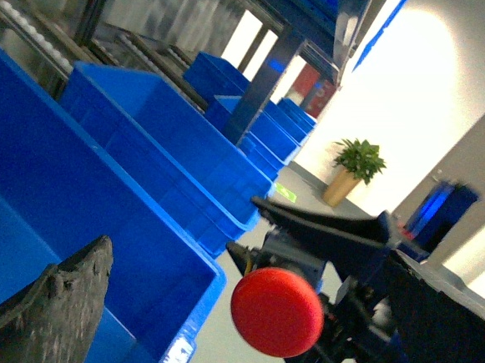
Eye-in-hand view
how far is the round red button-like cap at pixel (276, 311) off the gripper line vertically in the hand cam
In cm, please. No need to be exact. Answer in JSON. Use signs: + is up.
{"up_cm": -8}

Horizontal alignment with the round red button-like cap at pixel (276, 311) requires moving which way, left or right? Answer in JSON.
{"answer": "right"}

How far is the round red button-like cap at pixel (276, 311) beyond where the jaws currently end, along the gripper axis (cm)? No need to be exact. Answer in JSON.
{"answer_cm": 4}

